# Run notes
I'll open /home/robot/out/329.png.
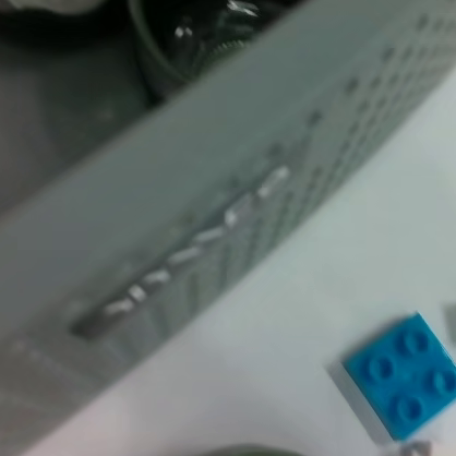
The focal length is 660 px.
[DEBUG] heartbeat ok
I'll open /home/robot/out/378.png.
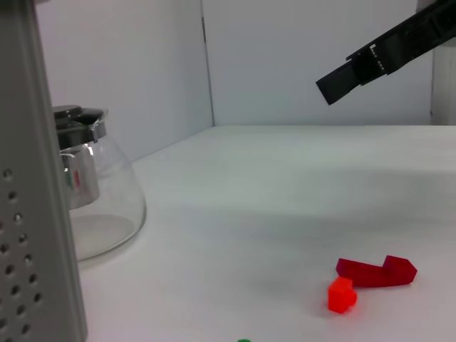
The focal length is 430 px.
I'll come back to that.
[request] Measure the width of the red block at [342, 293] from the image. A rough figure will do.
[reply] Somewhere near 2 centimeters.
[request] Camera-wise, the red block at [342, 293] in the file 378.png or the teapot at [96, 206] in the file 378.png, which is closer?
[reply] The red block.
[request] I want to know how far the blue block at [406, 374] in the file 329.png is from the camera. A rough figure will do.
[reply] Somewhere near 23 centimeters.
